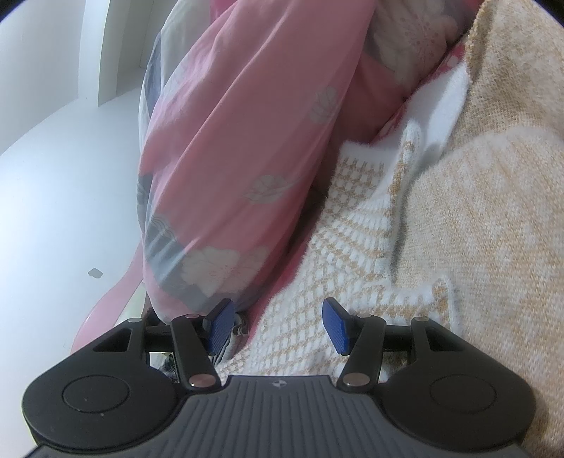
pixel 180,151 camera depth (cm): 21.6
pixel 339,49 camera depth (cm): 16.8
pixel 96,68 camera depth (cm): 134.4
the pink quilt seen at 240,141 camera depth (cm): 20.8
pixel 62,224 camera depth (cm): 109.6
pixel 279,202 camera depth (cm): 28.3
